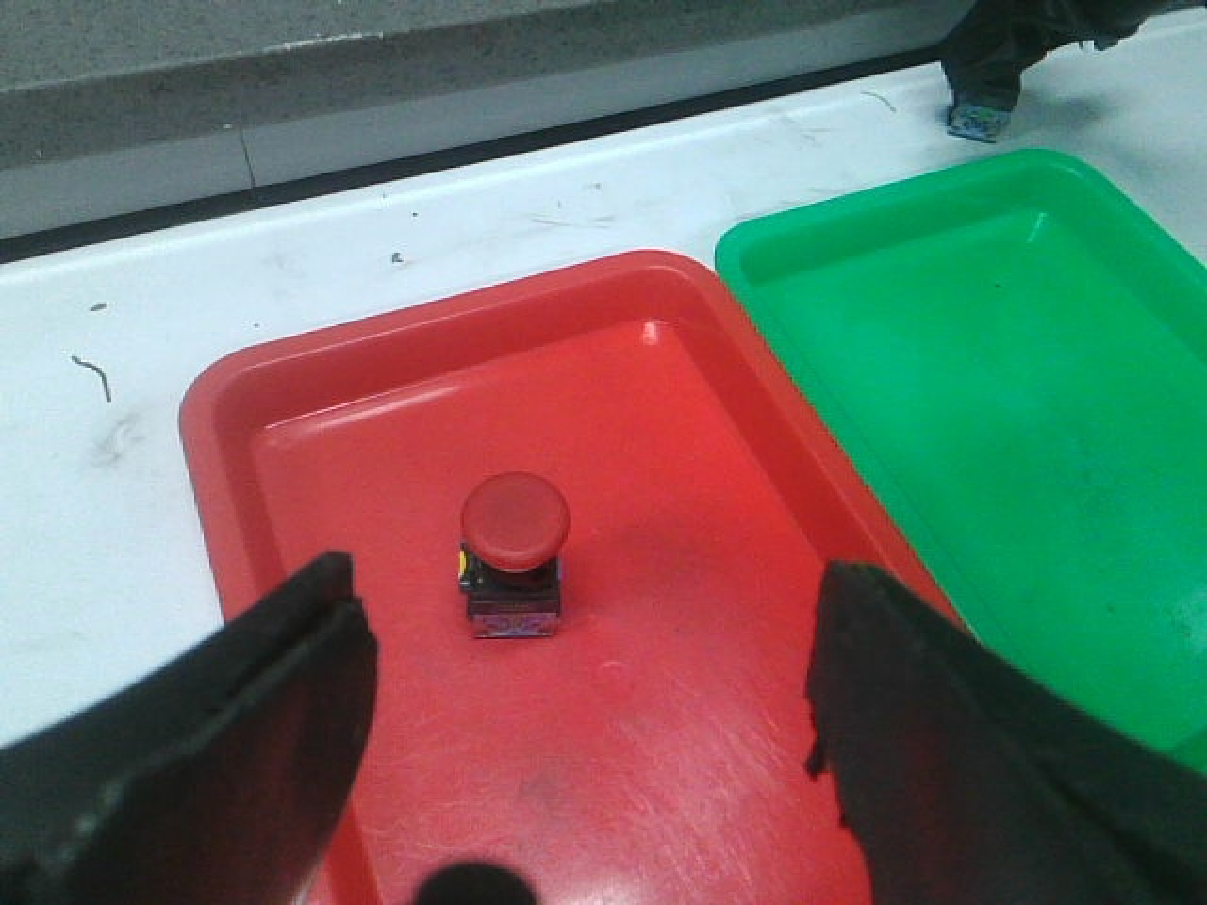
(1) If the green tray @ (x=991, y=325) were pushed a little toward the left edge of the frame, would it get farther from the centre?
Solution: no
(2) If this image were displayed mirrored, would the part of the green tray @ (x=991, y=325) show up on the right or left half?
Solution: left
